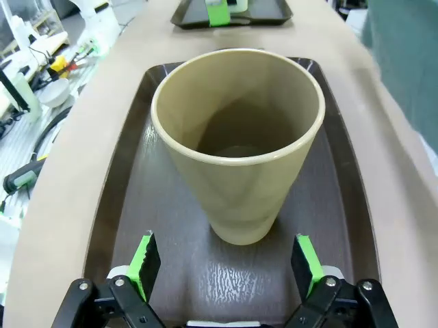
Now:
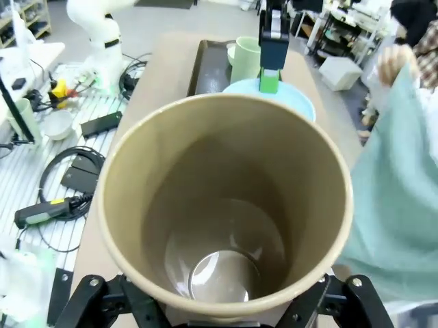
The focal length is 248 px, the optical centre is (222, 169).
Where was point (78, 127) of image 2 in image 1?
[76, 92]
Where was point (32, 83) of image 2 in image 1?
[36, 69]
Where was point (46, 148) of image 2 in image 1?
[45, 117]
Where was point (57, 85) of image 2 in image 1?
[55, 61]
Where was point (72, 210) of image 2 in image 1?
hidden
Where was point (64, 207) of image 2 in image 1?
hidden
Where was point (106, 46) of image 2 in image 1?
[97, 11]
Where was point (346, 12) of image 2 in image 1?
out of view
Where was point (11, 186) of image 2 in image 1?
[11, 159]
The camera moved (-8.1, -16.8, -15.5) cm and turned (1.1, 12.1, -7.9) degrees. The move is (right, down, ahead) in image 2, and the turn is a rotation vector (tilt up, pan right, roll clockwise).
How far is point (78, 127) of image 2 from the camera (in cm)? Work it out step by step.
Same point in image 1: (76, 92)
Lens distortion: too large to triangulate
Estimated depth ≈ 72.6 cm
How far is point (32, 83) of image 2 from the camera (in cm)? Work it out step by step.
Same point in image 1: (36, 69)
Lens distortion: too large to triangulate
Estimated depth ≈ 75.2 cm
